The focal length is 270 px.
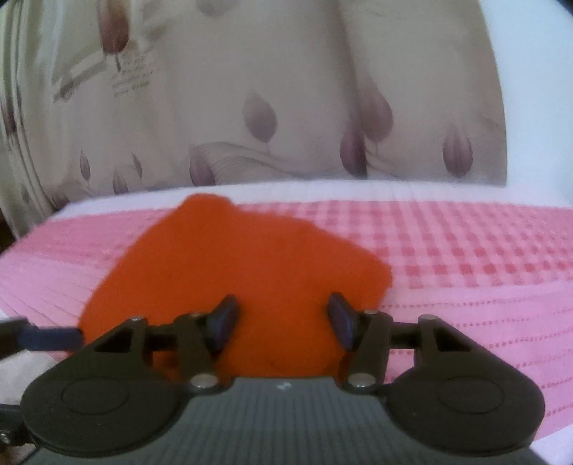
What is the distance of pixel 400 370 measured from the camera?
0.426 feet

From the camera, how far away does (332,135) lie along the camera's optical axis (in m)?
0.382

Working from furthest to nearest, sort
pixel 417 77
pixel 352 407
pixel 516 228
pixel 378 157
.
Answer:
pixel 378 157 > pixel 417 77 > pixel 516 228 > pixel 352 407

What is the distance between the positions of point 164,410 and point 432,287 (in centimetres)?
20.1

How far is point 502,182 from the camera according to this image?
0.334 meters

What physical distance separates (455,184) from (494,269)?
209mm

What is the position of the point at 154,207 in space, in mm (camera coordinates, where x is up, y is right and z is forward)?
(57, -234, 432)

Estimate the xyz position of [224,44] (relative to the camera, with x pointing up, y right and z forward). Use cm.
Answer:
(30.9, -10.0, 33.3)

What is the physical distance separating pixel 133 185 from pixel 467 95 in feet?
2.158

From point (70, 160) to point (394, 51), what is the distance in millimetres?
771

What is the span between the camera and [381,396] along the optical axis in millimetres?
51

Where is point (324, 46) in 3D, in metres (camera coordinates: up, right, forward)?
(0.276, 0.053, 0.308)

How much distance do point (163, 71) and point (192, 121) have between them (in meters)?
0.114

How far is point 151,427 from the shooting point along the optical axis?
0.037 meters

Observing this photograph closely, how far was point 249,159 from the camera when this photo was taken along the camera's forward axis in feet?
1.437

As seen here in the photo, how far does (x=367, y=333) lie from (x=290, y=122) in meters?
0.373

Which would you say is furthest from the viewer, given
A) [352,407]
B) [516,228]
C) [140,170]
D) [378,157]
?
[140,170]

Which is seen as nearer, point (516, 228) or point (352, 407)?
point (352, 407)

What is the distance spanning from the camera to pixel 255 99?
37.8cm

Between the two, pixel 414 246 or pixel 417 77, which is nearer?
pixel 414 246

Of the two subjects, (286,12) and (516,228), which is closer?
(516,228)

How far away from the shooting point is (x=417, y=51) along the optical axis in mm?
261

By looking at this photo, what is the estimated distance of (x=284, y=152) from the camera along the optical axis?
0.417 meters
